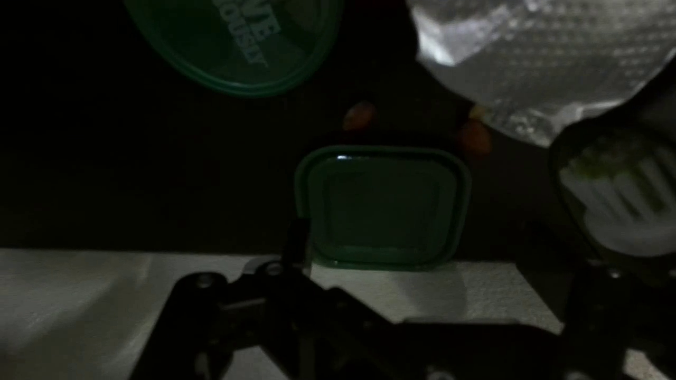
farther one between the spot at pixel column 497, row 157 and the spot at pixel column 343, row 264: the spot at pixel column 343, row 264
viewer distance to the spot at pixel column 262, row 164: 20.3 cm
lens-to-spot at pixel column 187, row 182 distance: 21.6 cm
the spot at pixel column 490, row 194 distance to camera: 20.4 cm
